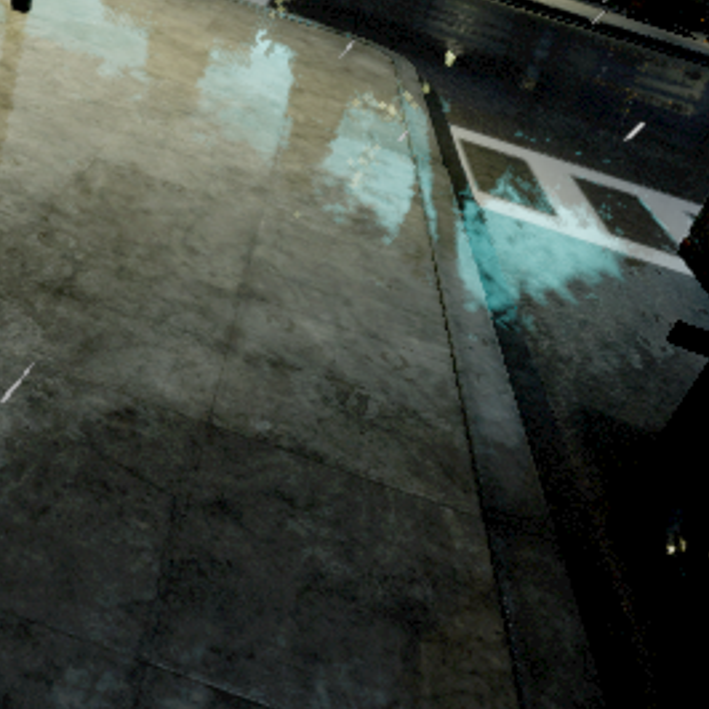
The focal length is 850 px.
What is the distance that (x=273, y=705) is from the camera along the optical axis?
9.15ft

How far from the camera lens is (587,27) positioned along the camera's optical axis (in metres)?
27.0

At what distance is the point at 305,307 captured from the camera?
4.99 metres

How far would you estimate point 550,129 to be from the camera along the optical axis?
12747mm

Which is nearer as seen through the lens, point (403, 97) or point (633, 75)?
point (403, 97)

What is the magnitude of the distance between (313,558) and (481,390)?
6.03 ft

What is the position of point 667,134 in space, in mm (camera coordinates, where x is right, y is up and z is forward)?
(5095, 3796, 15374)

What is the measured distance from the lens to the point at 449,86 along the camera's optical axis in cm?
1307

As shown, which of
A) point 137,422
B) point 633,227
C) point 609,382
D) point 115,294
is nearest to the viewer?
point 137,422

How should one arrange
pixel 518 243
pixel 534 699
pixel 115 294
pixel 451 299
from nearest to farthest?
pixel 534 699, pixel 115 294, pixel 451 299, pixel 518 243

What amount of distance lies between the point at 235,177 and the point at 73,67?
2195 mm

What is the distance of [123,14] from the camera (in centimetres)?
933

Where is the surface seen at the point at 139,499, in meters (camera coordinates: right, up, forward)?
(-0.83, -0.54, 3.23)

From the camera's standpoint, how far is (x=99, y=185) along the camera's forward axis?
5336mm

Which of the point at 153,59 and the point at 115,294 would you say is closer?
the point at 115,294

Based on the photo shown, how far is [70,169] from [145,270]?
1.27 meters

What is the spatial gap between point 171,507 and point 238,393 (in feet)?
2.91

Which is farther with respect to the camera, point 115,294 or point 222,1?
point 222,1

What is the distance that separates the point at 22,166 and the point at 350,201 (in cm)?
261

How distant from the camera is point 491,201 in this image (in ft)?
29.1

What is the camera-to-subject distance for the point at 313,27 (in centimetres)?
1226

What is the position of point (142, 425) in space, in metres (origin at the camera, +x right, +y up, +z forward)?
(-0.91, -0.29, 3.58)

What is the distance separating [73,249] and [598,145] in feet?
32.7
